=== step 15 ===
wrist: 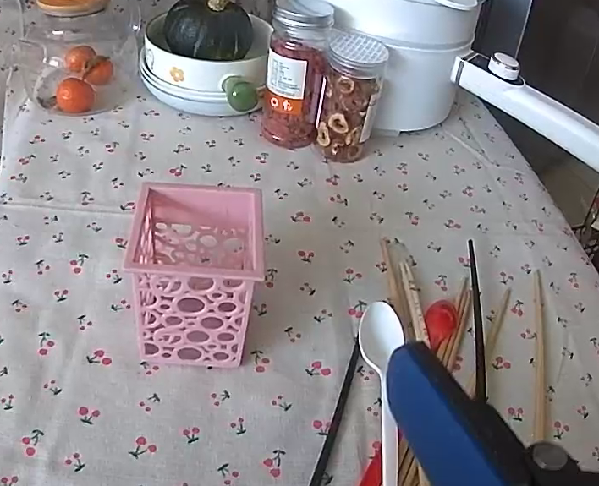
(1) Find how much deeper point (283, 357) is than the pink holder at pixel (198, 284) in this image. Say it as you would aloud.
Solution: Seven centimetres
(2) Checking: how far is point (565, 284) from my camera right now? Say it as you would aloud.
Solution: Forty-six centimetres
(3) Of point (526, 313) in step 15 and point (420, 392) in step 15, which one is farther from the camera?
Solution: Point (526, 313) in step 15
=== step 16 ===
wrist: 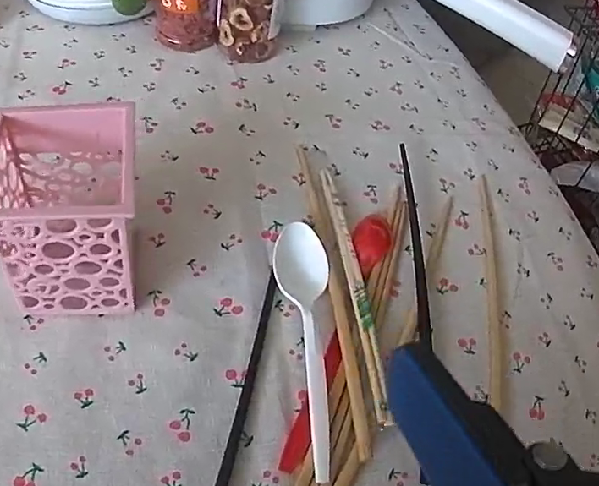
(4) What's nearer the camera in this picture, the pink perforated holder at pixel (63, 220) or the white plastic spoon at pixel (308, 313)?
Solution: The pink perforated holder
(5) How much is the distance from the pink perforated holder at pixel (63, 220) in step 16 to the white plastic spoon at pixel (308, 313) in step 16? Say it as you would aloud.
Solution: Fifteen centimetres
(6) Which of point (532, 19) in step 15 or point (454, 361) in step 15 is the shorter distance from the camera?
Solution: Point (454, 361) in step 15
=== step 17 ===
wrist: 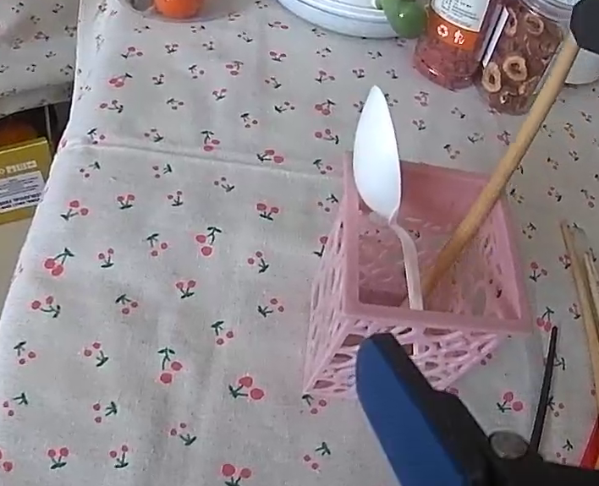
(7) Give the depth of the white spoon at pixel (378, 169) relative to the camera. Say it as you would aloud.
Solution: Nineteen centimetres
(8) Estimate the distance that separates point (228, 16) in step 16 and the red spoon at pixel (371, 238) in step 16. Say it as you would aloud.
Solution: Twenty-three centimetres
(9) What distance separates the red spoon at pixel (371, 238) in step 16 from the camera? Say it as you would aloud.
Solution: Thirty-five centimetres
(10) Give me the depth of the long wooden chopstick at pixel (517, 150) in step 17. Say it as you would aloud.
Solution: Twenty centimetres
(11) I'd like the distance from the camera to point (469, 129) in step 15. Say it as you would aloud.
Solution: Sixty-two centimetres
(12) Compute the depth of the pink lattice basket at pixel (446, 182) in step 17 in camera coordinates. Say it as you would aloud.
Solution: Twenty-two centimetres
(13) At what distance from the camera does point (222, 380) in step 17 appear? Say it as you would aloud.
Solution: Twenty-five centimetres
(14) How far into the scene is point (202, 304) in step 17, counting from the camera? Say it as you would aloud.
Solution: Twenty-seven centimetres
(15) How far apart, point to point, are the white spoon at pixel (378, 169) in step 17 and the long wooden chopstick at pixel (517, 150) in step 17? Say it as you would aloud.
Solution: Seven centimetres
